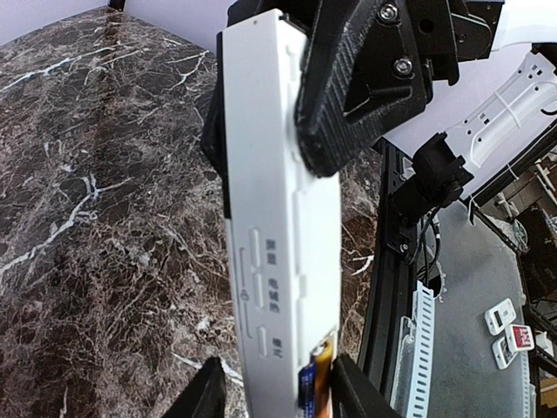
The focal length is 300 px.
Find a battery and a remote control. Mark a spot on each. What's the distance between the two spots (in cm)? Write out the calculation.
Battery: at (319, 374), depth ≈ 8.3 cm
Remote control: at (278, 218), depth ≈ 6.8 cm
Gap across the image ≈ 5.2 cm
Depth gap = 8.3 − 6.8 = 1.5 cm
Straight-line distance = √(gap across the image² + depth gap²) = √(5.2² + 1.5²) = 5.4 cm
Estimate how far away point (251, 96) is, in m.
0.066
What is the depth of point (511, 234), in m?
2.617
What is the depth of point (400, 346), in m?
0.321
